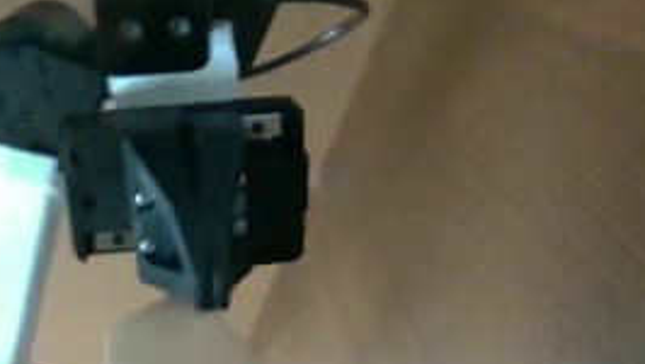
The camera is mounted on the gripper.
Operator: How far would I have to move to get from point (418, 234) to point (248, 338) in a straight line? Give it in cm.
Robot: 47.2 cm
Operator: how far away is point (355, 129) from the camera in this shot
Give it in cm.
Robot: 90.7 cm
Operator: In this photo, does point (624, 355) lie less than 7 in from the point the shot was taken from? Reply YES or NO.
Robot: NO
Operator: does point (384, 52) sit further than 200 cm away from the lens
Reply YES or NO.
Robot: NO
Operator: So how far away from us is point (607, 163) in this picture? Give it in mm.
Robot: 431 mm
